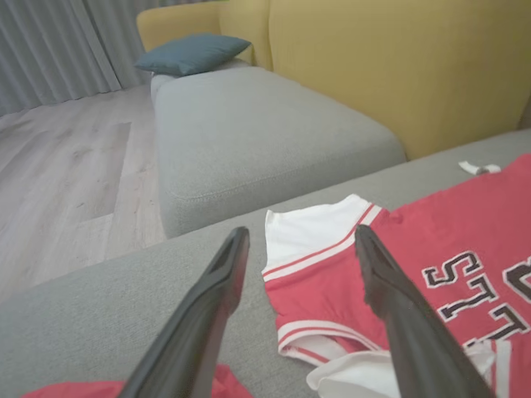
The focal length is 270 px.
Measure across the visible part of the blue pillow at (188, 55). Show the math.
True span ≈ 65.2 cm
Edge pixels: (135, 66), (250, 43)
Span in the image = sqrt((250 - 135)^2 + (66 - 43)^2) = 117 px
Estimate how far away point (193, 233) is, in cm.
37.9
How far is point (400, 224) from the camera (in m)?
0.32
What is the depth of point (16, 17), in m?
2.27
